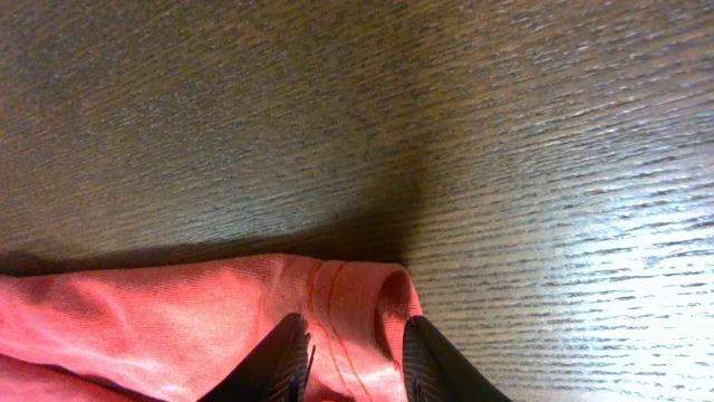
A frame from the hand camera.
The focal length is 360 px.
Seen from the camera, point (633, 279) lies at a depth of 0.085 meters.
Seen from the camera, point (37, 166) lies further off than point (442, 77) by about 0.044 meters.
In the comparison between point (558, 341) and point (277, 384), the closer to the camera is point (277, 384).
